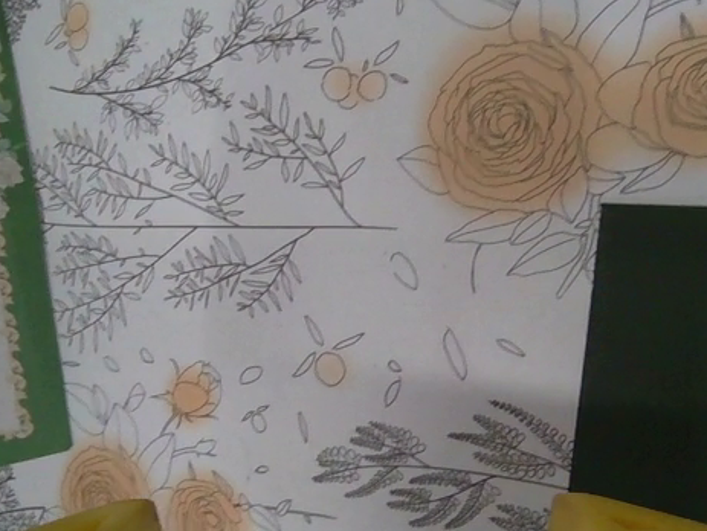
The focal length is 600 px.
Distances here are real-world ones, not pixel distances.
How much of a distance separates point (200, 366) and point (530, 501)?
100mm

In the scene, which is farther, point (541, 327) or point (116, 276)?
point (116, 276)

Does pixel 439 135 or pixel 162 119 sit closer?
pixel 439 135

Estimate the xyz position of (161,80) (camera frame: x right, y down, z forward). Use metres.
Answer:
(-0.061, -0.058, 0.190)

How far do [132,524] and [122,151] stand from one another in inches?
5.65

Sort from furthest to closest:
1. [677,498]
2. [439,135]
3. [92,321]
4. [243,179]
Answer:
[92,321] > [243,179] > [439,135] > [677,498]

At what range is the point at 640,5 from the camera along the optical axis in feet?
0.442

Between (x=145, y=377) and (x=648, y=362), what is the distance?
0.144 meters

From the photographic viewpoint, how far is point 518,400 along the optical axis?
0.141m

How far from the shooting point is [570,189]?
0.139 m

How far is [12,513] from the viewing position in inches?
8.33

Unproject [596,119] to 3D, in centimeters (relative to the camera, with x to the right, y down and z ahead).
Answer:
(5.5, -3.3, 13.7)

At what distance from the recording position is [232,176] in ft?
0.581

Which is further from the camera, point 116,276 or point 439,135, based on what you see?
point 116,276

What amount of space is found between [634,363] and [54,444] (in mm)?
184

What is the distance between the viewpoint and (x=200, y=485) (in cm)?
17.7

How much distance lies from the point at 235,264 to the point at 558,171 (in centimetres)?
9.2

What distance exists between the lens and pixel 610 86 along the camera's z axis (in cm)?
13.6

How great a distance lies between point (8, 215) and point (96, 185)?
37 millimetres

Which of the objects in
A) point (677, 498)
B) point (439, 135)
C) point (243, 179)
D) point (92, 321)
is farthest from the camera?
point (92, 321)

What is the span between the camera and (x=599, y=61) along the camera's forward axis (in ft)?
0.451

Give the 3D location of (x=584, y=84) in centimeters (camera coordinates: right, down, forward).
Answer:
(5.3, -4.1, 13.9)

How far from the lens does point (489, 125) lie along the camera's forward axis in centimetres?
14.7
